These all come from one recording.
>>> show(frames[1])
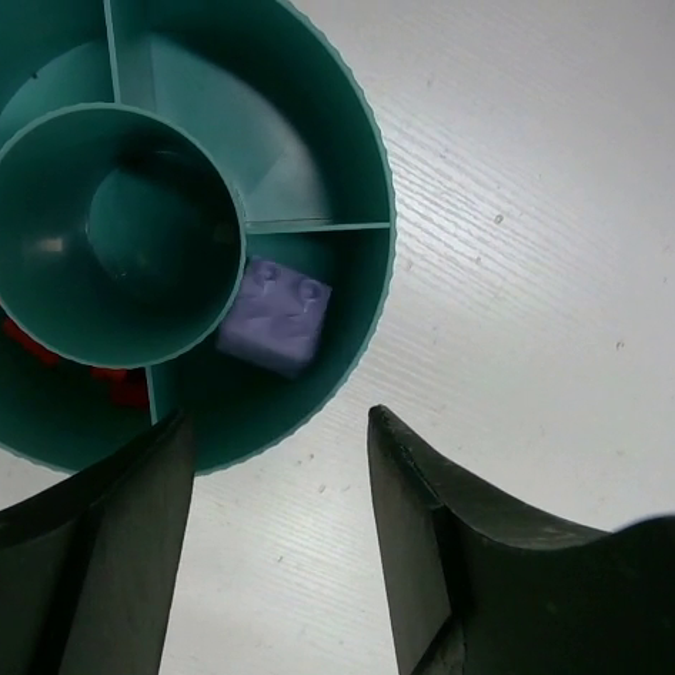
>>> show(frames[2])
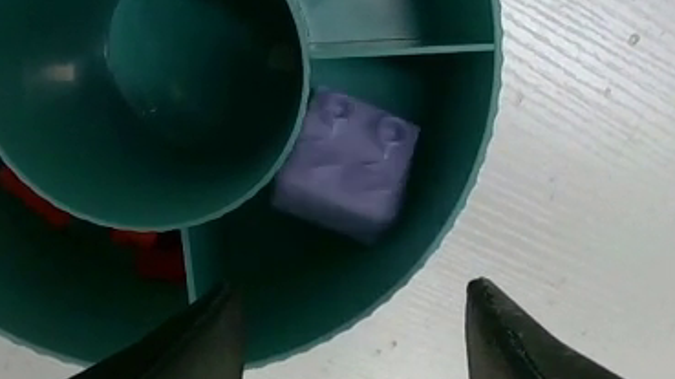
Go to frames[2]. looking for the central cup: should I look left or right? left
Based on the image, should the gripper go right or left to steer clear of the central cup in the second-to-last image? right
